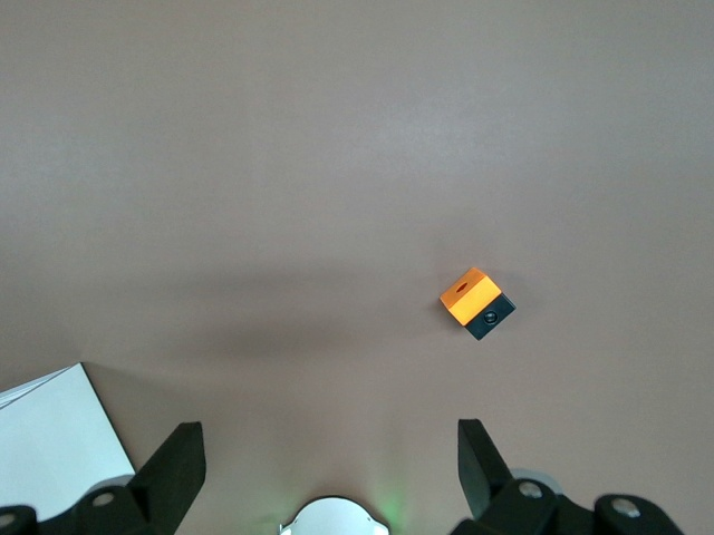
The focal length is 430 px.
Please determine how far apart the surface at 18,312 and the surface at 60,136 are. (in millimetres) Roughly is fine.

290

What's the z-distance of the surface at 372,85 from the camera, in millimetres? Roughly is fine.

619

